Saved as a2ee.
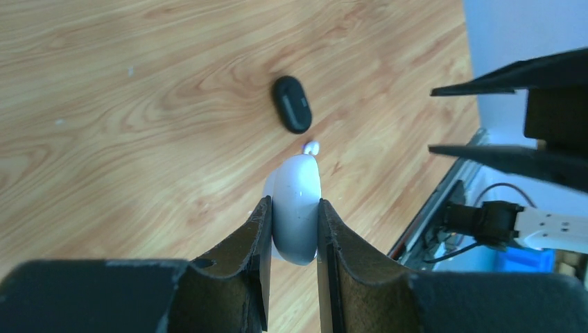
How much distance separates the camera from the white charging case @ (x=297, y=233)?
130 mm
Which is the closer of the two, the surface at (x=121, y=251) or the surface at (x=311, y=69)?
the surface at (x=121, y=251)
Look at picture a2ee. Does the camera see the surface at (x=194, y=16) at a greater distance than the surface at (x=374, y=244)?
no
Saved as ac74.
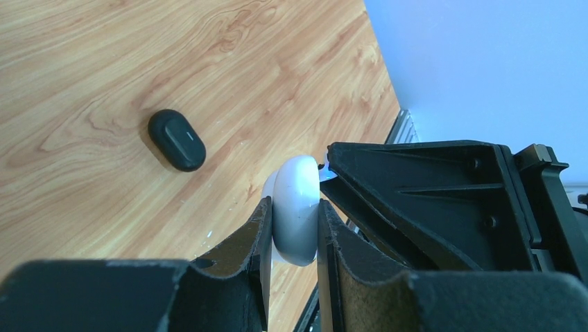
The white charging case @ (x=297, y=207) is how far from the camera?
132 mm
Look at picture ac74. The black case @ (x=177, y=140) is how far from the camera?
286 mm
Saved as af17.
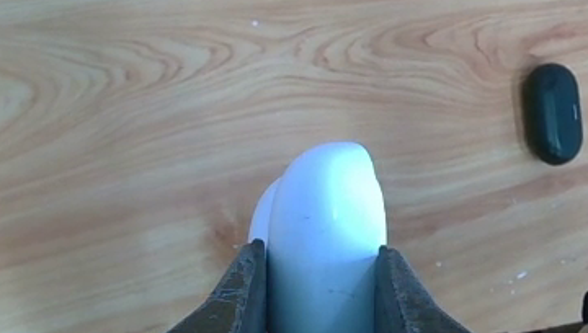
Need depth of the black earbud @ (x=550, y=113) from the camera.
448 mm
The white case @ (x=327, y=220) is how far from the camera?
134 mm
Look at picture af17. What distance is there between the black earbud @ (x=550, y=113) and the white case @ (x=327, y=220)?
355 mm
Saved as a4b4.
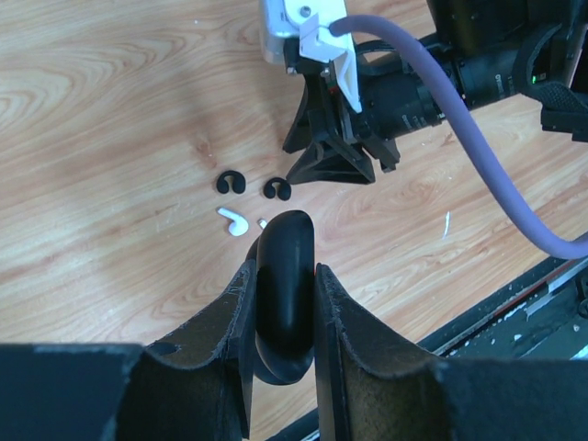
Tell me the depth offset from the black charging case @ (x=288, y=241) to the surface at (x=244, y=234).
233 mm
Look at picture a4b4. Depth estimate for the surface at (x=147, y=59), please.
344 mm
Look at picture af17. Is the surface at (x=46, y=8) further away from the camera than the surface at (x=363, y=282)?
yes
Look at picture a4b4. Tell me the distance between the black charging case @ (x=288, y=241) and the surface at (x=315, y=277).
20 mm
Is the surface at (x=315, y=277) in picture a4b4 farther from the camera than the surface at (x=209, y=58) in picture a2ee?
no
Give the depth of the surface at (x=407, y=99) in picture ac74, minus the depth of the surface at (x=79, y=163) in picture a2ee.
568 mm
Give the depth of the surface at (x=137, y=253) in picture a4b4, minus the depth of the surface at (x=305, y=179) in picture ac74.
210 mm
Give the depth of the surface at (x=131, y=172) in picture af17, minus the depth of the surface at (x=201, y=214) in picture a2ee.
62 mm
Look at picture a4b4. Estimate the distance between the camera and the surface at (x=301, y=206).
402 mm
